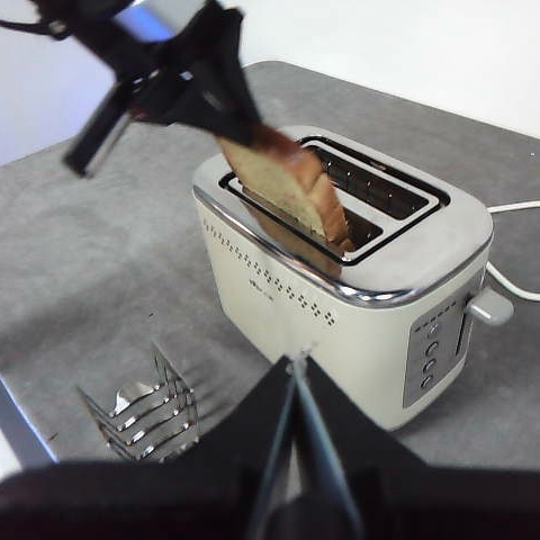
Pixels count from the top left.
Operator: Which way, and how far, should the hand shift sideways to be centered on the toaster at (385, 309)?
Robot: right by 54 millimeters
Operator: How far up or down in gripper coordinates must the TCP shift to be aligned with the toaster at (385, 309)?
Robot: down by 71 millimeters
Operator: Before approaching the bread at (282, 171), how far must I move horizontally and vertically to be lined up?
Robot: left by 12 millimeters; up by 10 millimeters
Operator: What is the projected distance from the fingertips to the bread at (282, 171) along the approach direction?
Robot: 223 millimeters
